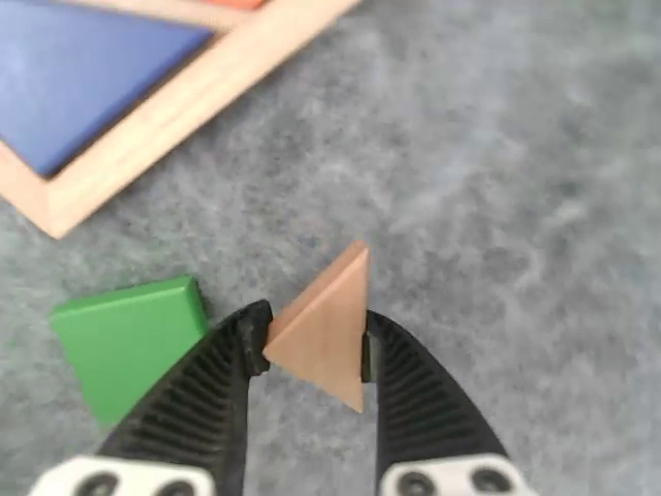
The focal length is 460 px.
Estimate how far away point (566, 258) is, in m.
0.140
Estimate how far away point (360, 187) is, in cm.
12.3
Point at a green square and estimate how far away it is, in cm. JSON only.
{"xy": [129, 336], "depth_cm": 12.4}
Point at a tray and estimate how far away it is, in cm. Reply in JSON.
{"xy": [186, 98], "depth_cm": 10.5}
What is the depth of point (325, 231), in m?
0.127
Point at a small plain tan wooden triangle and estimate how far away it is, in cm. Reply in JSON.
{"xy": [328, 329], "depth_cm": 11.8}
